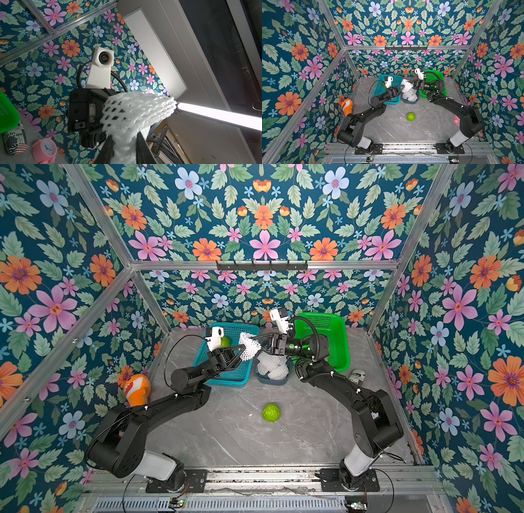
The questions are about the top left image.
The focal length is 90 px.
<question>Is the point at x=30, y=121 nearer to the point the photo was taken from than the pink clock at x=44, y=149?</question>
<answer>No</answer>
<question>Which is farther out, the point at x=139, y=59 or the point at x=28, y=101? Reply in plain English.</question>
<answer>That's the point at x=139, y=59.</answer>
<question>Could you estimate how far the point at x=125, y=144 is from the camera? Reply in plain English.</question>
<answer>Somewhere near 7.5 centimeters.</answer>
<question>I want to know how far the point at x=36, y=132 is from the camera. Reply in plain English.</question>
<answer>Its depth is about 53.3 centimeters.</answer>
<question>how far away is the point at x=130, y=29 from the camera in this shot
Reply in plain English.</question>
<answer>It's roughly 80.5 centimeters from the lens.</answer>
